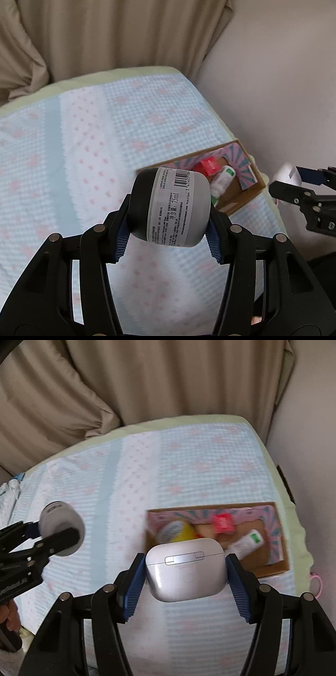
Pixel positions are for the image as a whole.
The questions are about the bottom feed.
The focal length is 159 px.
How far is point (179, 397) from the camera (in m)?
0.63
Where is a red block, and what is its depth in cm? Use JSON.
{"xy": [222, 522], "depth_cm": 33.7}
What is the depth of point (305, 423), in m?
0.42
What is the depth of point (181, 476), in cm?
52.0
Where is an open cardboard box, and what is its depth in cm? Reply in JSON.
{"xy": [279, 546], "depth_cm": 32.2}
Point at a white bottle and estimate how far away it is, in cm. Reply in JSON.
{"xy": [247, 543], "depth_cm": 36.1}
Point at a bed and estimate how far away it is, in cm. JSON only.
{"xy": [205, 475], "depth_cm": 51.2}
